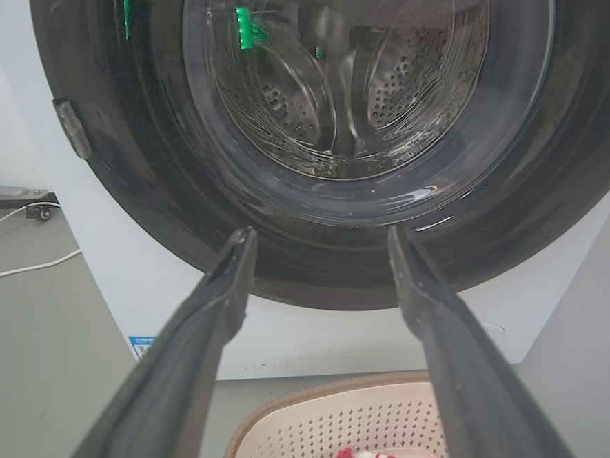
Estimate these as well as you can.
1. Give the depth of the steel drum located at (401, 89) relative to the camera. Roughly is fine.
I'd say 35cm.
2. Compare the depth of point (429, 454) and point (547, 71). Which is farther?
Point (429, 454) is more distant.
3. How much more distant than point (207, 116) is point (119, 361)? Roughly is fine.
About 30cm further away.
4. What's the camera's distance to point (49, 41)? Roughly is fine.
About 24cm.
